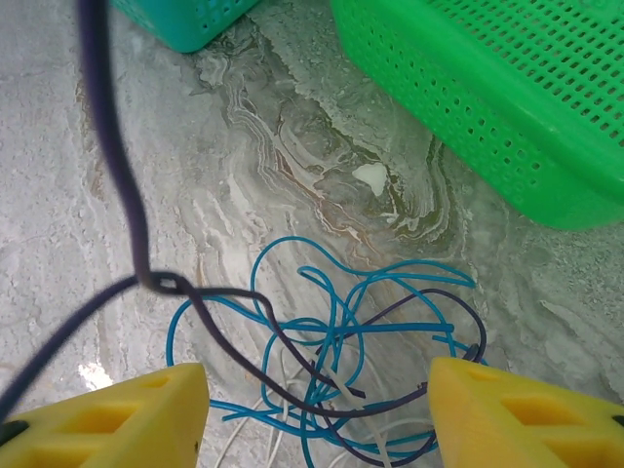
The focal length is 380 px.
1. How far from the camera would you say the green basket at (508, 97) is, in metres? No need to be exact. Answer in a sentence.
Seen from the camera, the green basket at (508, 97) lies at a depth of 0.12 m.
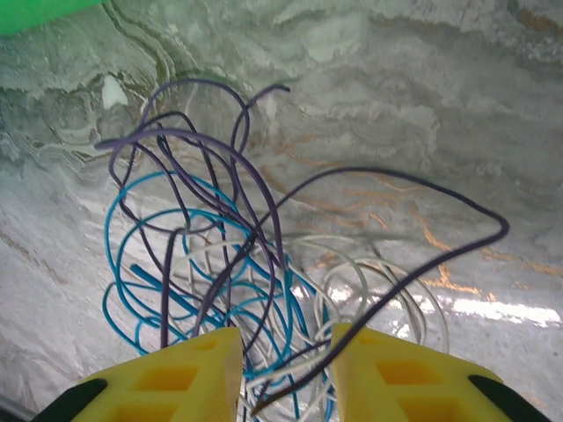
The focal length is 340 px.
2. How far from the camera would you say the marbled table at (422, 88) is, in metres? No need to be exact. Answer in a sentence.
Seen from the camera, the marbled table at (422, 88) lies at a depth of 0.12 m.
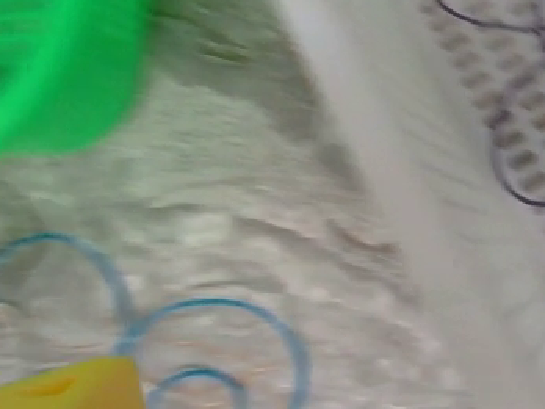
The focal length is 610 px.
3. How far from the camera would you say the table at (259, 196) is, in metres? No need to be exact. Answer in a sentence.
Seen from the camera, the table at (259, 196) lies at a depth of 0.26 m.
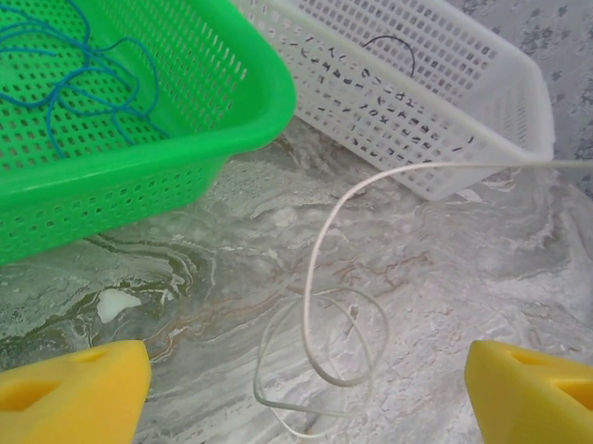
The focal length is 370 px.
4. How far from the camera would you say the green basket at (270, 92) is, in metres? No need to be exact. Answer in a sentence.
Seen from the camera, the green basket at (270, 92) lies at a depth of 0.21 m.
